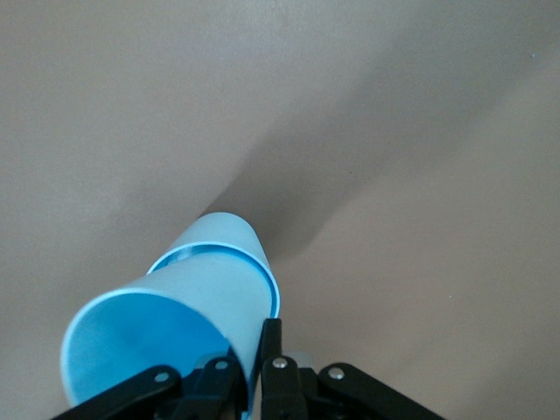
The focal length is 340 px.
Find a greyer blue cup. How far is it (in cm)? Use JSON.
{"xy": [203, 301], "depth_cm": 12.4}
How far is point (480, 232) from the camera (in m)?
0.276
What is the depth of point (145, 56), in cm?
21.7
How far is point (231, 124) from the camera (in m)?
0.234
